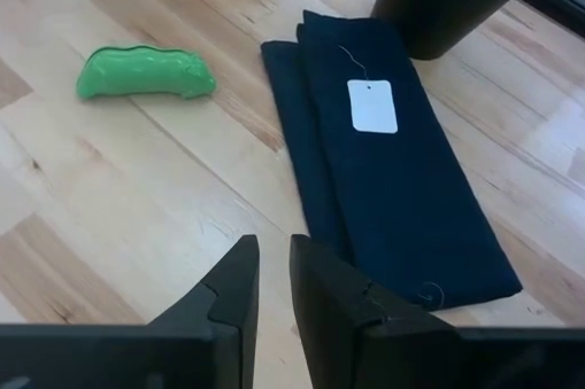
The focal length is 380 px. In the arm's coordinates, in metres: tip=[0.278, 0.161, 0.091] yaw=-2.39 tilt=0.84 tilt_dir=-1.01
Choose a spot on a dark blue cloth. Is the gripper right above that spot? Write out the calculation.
Dark blue cloth: pixel (392, 209)
Where the gripper would land: (216, 307)
Error right in the picture ≈ 0.116 m
Error up in the picture ≈ 0.065 m
Picture right, in the arm's axes = (cos(yaw), sin(yaw)) = (cos(-2.39), sin(-2.39)) = (-0.731, -0.683)
Picture up, in the arm's axes = (-sin(yaw), cos(yaw)) = (0.683, -0.731)
Move = error right × picture right + error up × picture up = 0.116 × (-0.731, -0.683) + 0.065 × (0.683, -0.731) = (-0.040, -0.127) m
New position = tip + move = (0.278, 0.161) + (-0.040, -0.127) = (0.238, 0.034) m
Distance to move = √((-0.040)² + (-0.127)²) = 0.133 m
Lined up (within 0.02 m)? 0.133 ≥ 0.02, so no
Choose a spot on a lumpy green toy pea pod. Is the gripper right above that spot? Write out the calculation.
Lumpy green toy pea pod: pixel (139, 69)
Where the gripper would land: (216, 307)
Error right in the picture ≈ -0.058 m
Error up in the picture ≈ 0.147 m
Picture right, in the arm's axes = (cos(yaw), sin(yaw)) = (cos(-2.39), sin(-2.39)) = (-0.731, -0.683)
Picture up, in the arm's axes = (-sin(yaw), cos(yaw)) = (0.683, -0.731)
Move = error right × picture right + error up × picture up = -0.058 × (-0.731, -0.683) + 0.147 × (0.683, -0.731) = (0.143, -0.068) m
New position = tip + move = (0.278, 0.161) + (0.143, -0.068) = (0.421, 0.093) m
Distance to move = √(0.143² + (-0.068)²) = 0.158 m
Lined up (within 0.02 m)? 0.158 ≥ 0.02, so no
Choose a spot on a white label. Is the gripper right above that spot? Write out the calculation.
White label: pixel (371, 96)
Where the gripper would land: (216, 307)
Error right in the picture ≈ 0.119 m
Error up in the picture ≈ 0.164 m
Picture right, in the arm's axes = (cos(yaw), sin(yaw)) = (cos(-2.39), sin(-2.39)) = (-0.731, -0.683)
Picture up, in the arm's axes = (-sin(yaw), cos(yaw)) = (0.683, -0.731)
Move = error right × picture right + error up × picture up = 0.119 × (-0.731, -0.683) + 0.164 × (0.683, -0.731) = (0.025, -0.201) m
New position = tip + move = (0.278, 0.161) + (0.025, -0.201) = (0.303, -0.040) m
Distance to move = √(0.025² + (-0.201)²) = 0.203 m
Lined up (within 0.02 m)? 0.203 ≥ 0.02, so no
